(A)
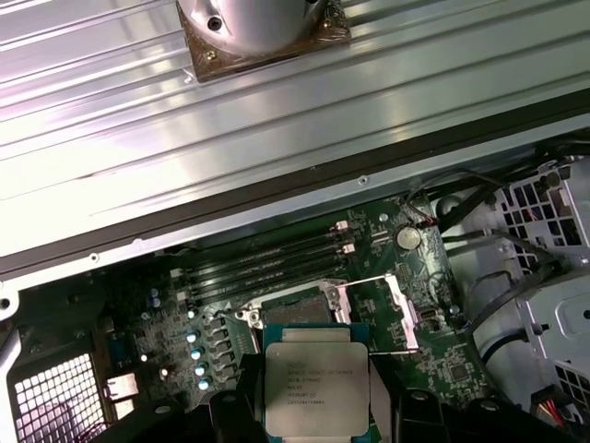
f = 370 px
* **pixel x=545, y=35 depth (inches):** 14
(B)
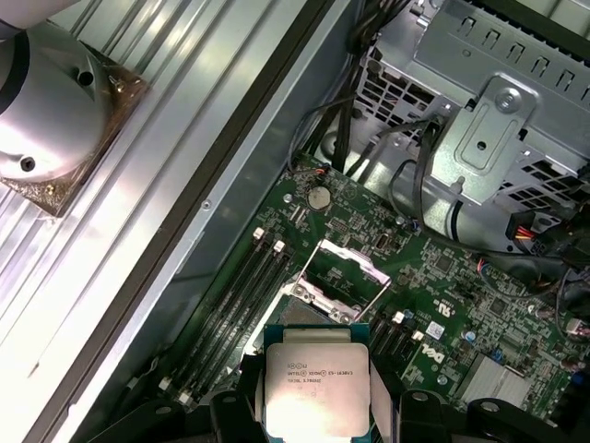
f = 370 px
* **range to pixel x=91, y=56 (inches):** 13
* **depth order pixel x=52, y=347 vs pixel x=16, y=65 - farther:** pixel x=52, y=347
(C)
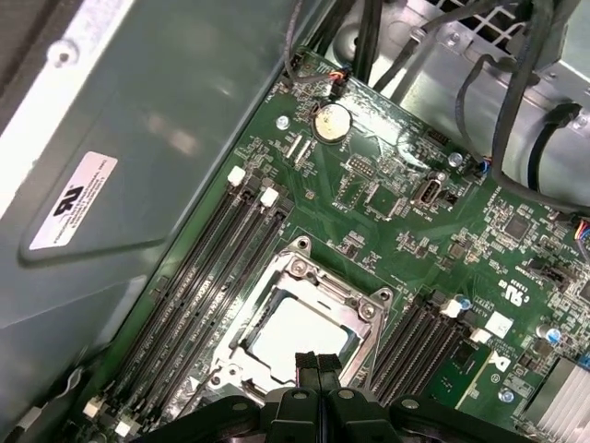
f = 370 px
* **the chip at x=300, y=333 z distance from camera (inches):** 8
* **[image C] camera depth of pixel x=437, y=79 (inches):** 9
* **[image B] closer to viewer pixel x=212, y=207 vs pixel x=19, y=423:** pixel x=212, y=207
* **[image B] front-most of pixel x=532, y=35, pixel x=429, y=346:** pixel x=532, y=35
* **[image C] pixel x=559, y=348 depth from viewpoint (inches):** 8
